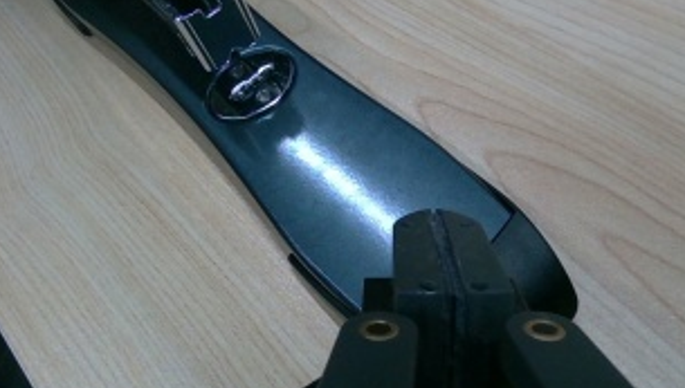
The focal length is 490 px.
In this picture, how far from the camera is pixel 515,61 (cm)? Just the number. 15.5
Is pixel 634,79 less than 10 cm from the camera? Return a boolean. false
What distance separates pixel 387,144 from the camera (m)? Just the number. 0.132
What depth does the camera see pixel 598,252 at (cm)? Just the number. 12.1
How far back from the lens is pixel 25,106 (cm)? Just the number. 18.8
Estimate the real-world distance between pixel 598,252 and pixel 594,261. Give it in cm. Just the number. 0.3
